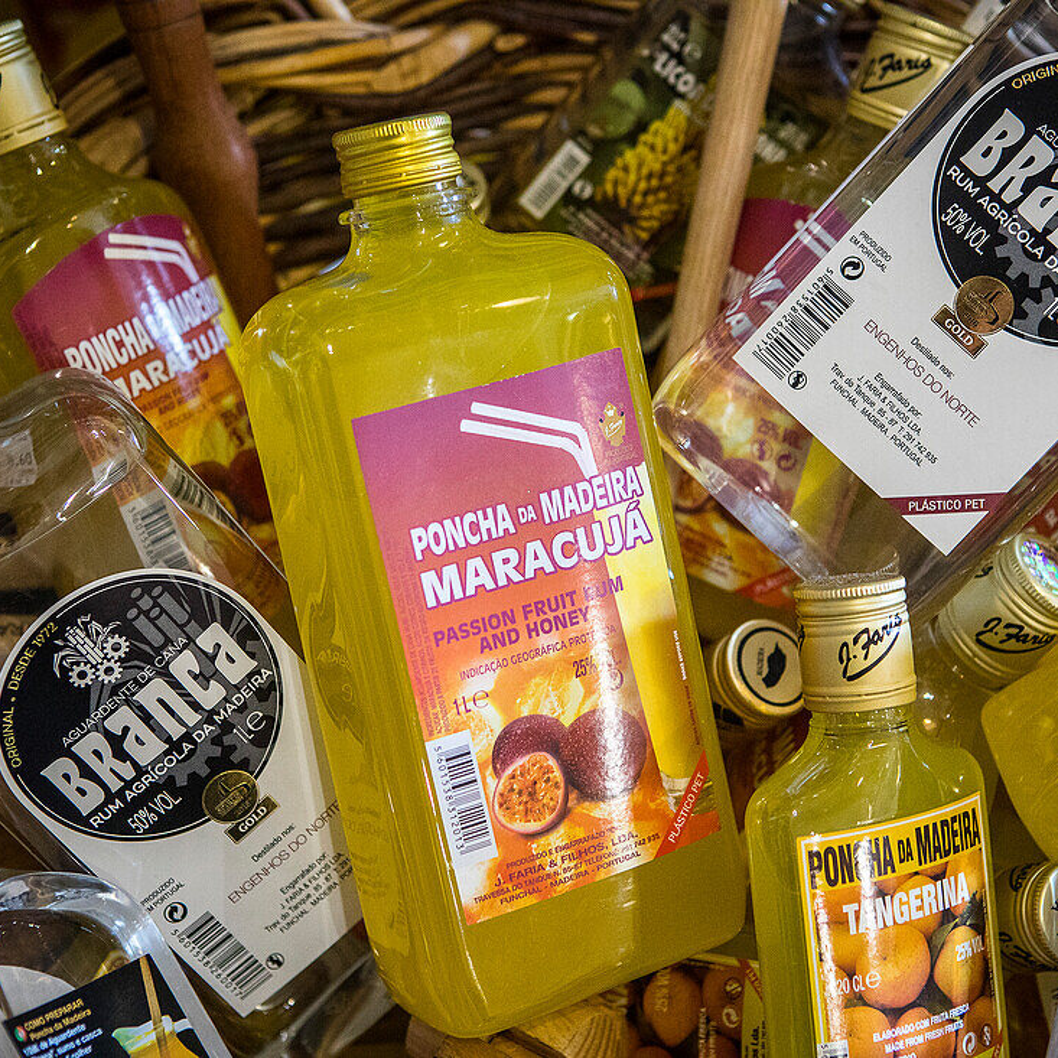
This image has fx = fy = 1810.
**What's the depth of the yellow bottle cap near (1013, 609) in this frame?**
Estimated at 19.1 in.

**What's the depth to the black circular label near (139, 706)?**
19.2 in.

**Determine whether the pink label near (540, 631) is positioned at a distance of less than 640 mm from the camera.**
Yes.

